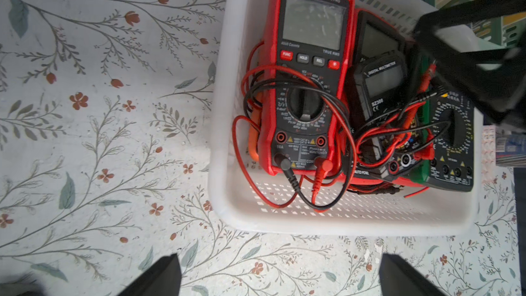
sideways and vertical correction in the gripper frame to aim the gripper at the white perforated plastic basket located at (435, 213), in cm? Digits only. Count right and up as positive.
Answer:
21.8, -12.4
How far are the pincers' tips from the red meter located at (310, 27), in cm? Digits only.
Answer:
18.6
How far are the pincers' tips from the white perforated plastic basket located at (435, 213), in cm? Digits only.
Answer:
29.8
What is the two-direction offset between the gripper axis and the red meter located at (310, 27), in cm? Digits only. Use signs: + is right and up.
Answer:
3.1, 8.9
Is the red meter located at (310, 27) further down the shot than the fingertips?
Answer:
no
